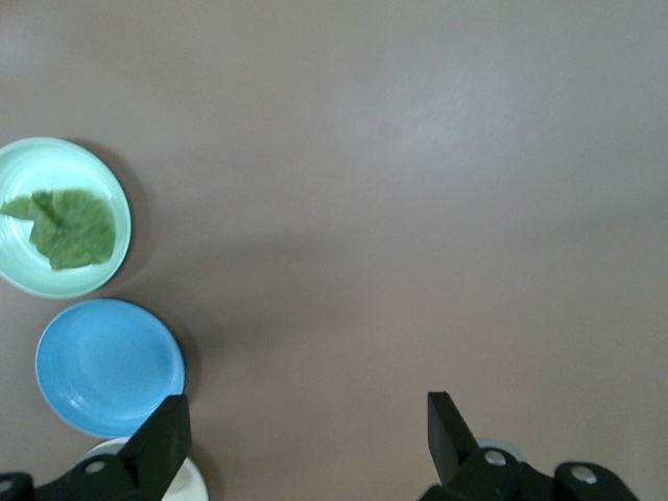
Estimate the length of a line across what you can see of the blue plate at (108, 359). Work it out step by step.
Physical size ≈ 19.3 cm
Edge pixels: (53, 410), (158, 320)
Size in pixels = sqrt((158 - 53)^2 + (410 - 320)^2) = 138 px
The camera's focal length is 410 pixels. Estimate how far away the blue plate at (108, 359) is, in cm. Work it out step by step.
Distance from the camera = focal length * physical size / size in pixels = 410 * 19.3 / 138 = 57.3 cm
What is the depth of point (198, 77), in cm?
49.1
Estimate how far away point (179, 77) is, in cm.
49.1
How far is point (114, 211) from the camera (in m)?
0.51
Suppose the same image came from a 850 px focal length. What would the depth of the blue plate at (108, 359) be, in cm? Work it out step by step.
Distance from the camera = focal length * physical size / size in pixels = 850 * 19.3 / 138 = 118.9 cm
